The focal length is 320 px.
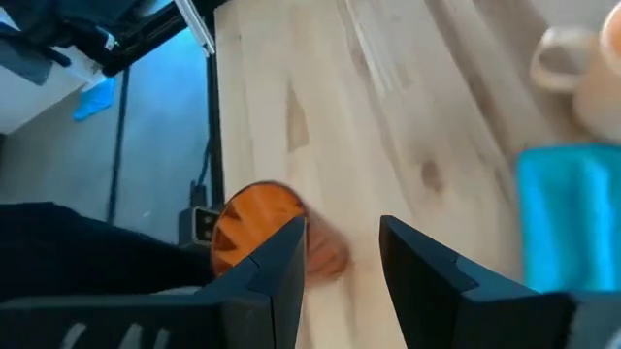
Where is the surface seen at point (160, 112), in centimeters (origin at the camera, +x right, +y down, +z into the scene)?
(-88.4, -35.4, 177.9)

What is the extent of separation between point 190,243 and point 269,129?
17.7cm

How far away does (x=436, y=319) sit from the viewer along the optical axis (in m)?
0.07

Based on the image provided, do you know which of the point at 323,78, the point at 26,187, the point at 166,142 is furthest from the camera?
the point at 26,187

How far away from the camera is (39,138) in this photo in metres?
2.33

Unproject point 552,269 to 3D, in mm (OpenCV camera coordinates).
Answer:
(179, 72, 236)

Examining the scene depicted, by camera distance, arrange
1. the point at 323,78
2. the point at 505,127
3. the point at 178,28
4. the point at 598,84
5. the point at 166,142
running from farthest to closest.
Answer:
1. the point at 166,142
2. the point at 178,28
3. the point at 323,78
4. the point at 505,127
5. the point at 598,84

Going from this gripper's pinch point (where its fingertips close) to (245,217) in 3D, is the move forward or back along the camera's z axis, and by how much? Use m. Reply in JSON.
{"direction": "forward", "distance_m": 0.155}

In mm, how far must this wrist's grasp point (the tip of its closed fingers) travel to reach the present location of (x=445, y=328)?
50

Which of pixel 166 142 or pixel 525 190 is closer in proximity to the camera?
pixel 525 190

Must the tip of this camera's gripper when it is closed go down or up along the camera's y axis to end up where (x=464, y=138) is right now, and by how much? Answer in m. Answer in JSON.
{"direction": "up", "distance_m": 0.055}

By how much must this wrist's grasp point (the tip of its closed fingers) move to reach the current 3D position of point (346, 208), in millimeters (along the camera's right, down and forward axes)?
(22, 18, 232)

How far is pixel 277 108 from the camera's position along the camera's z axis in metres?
0.44

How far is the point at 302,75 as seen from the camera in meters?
0.44

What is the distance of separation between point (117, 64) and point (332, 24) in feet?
1.63

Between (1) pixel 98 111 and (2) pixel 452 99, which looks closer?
(2) pixel 452 99

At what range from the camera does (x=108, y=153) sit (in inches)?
73.66

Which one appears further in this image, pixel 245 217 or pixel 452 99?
pixel 452 99

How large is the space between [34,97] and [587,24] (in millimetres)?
3160

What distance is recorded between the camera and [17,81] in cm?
222.1

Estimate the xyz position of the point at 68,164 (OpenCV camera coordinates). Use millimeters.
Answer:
(-1611, -72, 2026)

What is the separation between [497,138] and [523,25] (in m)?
0.13

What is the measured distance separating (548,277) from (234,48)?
1.690 feet

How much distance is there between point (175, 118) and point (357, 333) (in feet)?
5.54

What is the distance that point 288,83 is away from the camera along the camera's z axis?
1.449ft

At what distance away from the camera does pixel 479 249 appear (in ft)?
0.90

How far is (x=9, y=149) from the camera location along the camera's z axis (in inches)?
97.88
